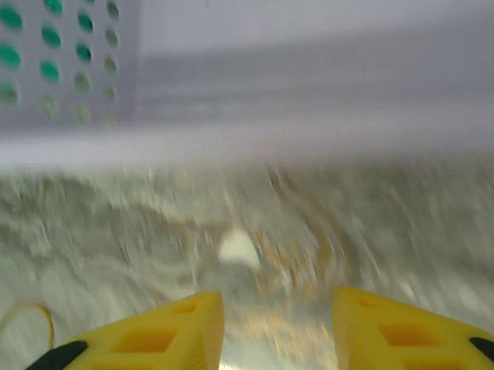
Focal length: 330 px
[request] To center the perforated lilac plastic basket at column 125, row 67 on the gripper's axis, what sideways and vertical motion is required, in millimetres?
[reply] Left 80 millimetres, up 51 millimetres
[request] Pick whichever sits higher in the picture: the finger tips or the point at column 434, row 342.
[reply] The finger tips
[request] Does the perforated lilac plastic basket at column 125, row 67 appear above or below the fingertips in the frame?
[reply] Above
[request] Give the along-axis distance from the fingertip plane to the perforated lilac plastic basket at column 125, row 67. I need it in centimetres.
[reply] 11.6 centimetres
